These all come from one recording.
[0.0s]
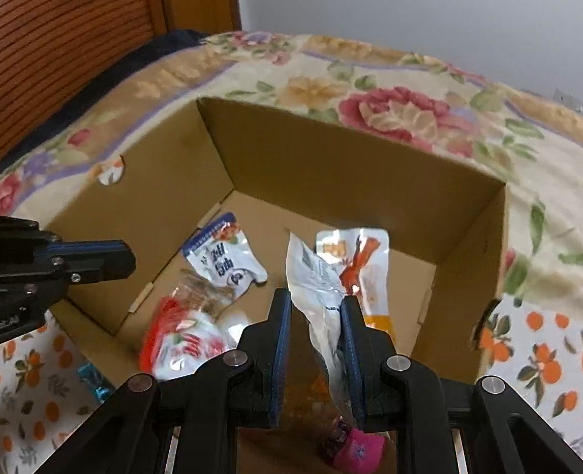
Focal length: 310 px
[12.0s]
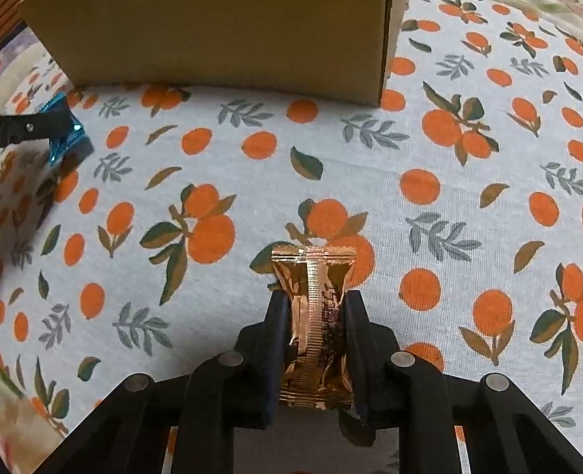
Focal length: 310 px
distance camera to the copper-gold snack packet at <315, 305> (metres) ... 0.113
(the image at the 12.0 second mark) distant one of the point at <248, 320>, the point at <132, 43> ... point at <132, 43>
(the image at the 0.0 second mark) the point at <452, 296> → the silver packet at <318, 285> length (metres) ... 0.140
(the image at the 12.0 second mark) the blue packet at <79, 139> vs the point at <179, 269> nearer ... point at <179, 269>
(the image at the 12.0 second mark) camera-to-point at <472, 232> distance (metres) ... 0.134
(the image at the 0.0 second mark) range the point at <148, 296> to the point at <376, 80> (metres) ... 0.618
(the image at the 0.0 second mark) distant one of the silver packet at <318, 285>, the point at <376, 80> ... point at <376, 80>
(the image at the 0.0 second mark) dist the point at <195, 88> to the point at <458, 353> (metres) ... 0.666
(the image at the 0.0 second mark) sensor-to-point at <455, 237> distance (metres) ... 0.255
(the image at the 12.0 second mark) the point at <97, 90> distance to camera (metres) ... 0.231
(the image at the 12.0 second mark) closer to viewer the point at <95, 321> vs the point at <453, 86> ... point at <95, 321>
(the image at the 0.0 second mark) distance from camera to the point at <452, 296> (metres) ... 0.212
